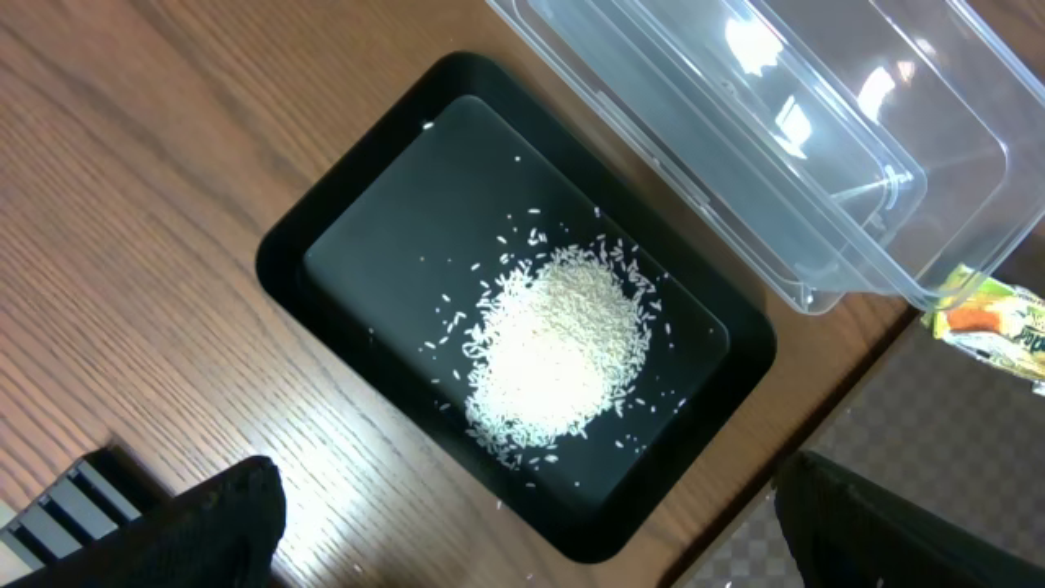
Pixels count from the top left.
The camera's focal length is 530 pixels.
> If you push the snack wrapper toward the centre of the photo, on which side of it are you, right or left?
right
> Which image half, left or right, should the arm drop a lid in so it is on the other side from the snack wrapper?
left
